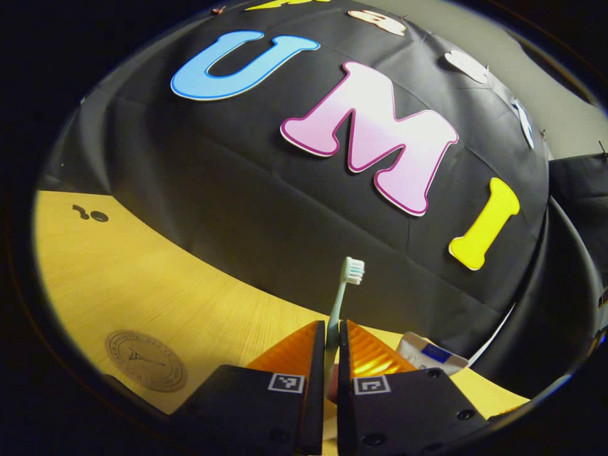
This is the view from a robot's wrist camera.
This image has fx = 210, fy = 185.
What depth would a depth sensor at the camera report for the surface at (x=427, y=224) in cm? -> ~38.5 cm
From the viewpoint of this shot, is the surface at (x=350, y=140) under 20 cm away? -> no
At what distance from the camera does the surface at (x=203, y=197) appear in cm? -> ~36.5 cm
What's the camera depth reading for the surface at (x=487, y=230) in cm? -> ~39.3 cm
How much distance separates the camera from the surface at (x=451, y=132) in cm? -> ~34.7 cm
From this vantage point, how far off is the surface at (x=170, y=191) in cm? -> ~36.1 cm
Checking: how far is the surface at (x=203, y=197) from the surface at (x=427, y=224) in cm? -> ~47.4 cm
